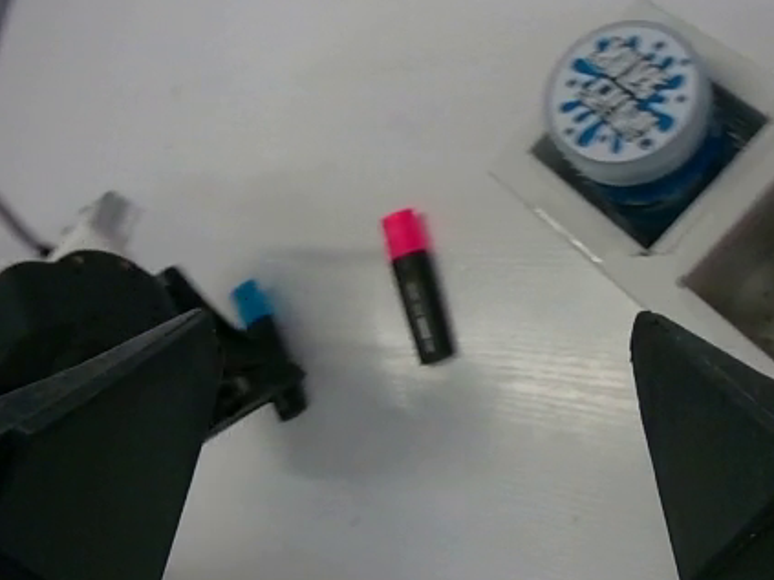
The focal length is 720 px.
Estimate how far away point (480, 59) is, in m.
0.513
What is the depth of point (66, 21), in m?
0.753
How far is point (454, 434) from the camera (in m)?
0.447
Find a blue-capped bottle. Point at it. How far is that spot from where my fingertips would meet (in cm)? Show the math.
Where the fingertips would meet: at (423, 328), depth ≈ 14.9 cm
Blue-capped bottle: at (632, 123), depth ≈ 27.5 cm
Forward = object depth - fingertip depth = 27.5 - 14.9 = 12.6 cm
Right of the fingertips ≈ 7.5 cm
Down from the fingertips ≈ -6.2 cm
Distance = √(forward² + right² + down²) = √(12.6² + 7.5² + (-6.2)²) = 15.9 cm
